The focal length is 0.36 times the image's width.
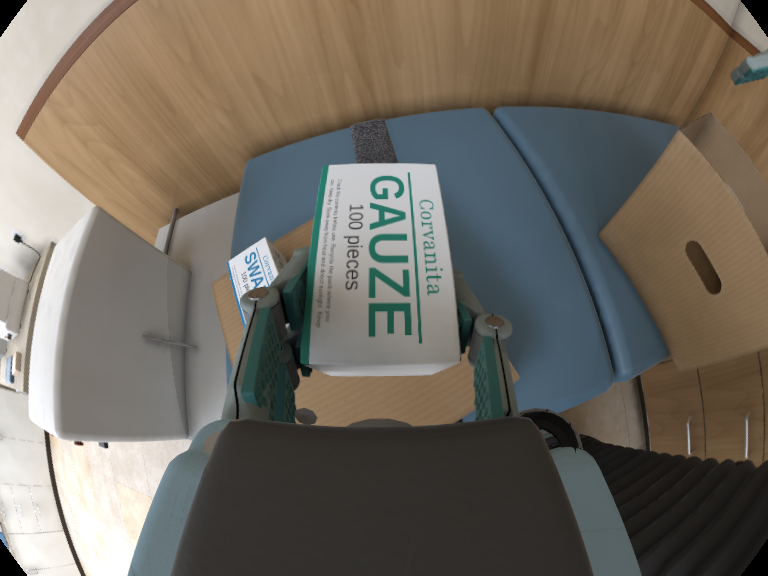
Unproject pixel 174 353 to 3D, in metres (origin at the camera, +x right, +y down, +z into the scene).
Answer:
(-0.439, 0.137, 0.452)

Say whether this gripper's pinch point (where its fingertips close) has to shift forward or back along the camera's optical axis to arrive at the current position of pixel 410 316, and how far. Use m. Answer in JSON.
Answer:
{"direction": "back", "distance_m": 0.030}

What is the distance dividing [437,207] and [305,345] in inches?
3.26

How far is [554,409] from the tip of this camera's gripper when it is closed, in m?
0.32

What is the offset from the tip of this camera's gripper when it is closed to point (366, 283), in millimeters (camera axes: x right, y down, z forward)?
(-5, -7, -25)

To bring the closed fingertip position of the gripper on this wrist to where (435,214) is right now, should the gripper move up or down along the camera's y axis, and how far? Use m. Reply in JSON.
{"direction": "up", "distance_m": 0.039}

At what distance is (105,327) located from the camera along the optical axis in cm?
28.9

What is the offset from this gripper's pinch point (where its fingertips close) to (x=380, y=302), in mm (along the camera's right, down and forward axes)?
(0, 0, -28)

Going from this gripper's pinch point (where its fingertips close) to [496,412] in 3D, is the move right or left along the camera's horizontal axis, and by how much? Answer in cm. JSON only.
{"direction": "right", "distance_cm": 3.1}

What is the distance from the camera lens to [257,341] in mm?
70

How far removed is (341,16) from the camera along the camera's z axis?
0.32 m

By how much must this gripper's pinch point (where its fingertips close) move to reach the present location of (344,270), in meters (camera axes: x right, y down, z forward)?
(-0.014, -0.013, -0.023)

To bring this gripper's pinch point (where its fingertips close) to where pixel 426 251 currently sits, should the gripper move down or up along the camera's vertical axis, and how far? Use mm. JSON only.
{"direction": "up", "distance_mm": 21}

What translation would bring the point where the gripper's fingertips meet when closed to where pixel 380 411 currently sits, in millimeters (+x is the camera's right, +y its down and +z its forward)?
(-2, 125, 140)

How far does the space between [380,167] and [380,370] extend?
9.8 centimetres

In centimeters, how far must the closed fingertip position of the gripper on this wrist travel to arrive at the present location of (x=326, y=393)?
20.0

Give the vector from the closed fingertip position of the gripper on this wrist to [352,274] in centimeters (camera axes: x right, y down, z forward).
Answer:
(-1.1, -1.1, -2.4)

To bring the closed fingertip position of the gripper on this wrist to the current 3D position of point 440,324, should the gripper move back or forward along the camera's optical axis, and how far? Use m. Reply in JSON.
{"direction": "back", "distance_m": 0.031}

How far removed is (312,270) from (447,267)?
0.180ft

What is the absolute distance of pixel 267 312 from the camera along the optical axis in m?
0.08
